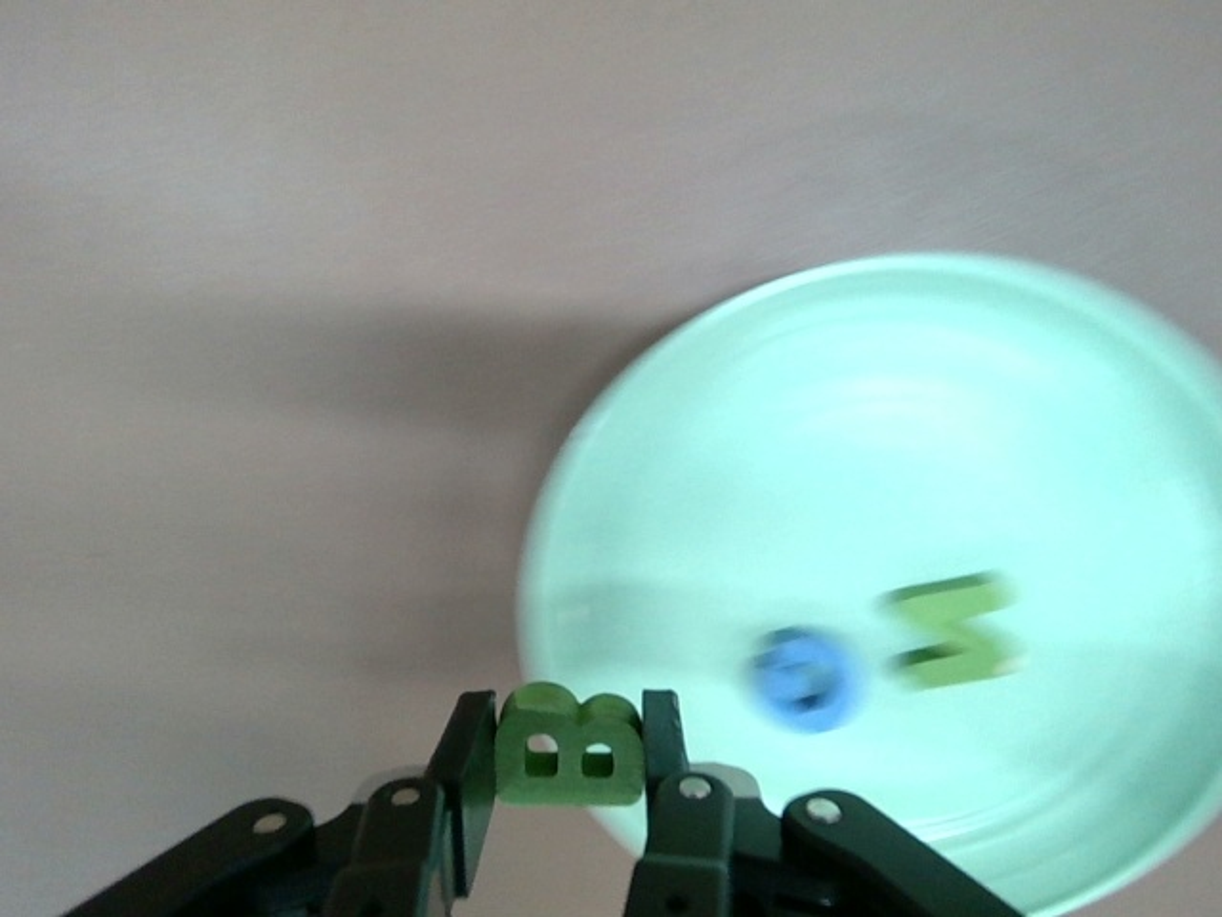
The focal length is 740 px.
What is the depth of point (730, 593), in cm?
22.3
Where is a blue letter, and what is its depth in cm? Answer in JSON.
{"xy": [802, 682], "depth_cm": 22.1}
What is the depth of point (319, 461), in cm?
23.4
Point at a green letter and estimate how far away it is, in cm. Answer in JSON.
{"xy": [955, 635], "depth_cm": 21.1}
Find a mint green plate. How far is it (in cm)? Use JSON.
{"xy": [900, 438], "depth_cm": 20.8}
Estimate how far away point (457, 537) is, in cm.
23.4
